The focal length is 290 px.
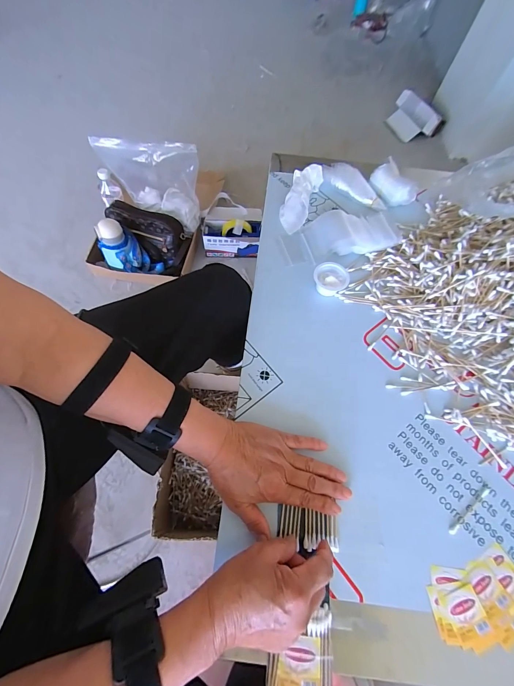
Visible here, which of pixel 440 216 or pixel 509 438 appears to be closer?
pixel 509 438

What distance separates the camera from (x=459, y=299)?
0.418 meters

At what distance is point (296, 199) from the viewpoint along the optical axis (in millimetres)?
527

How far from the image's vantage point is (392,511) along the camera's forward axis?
0.344 metres

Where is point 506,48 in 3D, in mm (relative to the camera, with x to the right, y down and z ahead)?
(895, -1054, 1046)

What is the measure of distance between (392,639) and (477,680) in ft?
0.272

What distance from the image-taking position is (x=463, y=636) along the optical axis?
296mm

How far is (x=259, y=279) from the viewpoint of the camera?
50.2cm

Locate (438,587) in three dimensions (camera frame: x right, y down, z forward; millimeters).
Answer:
(196, 263, 314)

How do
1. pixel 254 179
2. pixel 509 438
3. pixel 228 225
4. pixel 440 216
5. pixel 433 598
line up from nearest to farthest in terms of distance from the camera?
1. pixel 433 598
2. pixel 509 438
3. pixel 440 216
4. pixel 228 225
5. pixel 254 179

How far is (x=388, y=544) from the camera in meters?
0.330

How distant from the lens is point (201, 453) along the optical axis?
317mm

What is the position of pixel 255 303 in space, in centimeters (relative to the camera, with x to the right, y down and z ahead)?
(-0.2, -6.7, 49.5)

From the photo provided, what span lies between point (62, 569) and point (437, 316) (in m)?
0.555

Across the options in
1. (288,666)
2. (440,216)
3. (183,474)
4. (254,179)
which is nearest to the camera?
(288,666)

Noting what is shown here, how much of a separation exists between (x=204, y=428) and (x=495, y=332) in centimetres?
41.3

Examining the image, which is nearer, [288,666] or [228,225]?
[288,666]

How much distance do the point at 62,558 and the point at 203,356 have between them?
28.3 centimetres

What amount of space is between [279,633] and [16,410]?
30.8 centimetres

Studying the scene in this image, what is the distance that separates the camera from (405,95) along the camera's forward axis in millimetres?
1372

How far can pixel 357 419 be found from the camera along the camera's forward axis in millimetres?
389

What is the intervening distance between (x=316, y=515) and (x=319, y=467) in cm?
5.3

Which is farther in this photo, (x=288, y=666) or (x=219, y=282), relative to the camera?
(x=219, y=282)
